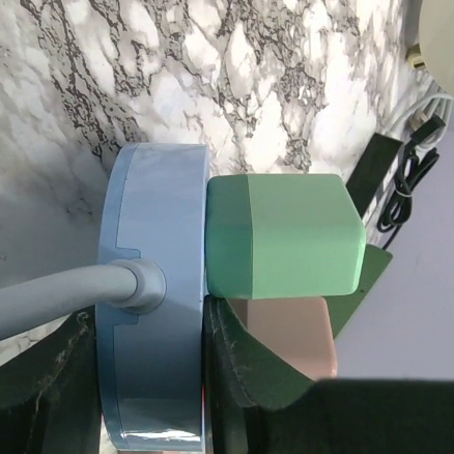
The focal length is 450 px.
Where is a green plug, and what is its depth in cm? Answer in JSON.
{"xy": [286, 236], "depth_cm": 12.7}
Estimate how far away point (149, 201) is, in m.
0.12
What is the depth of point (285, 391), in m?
0.07
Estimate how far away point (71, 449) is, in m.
0.08
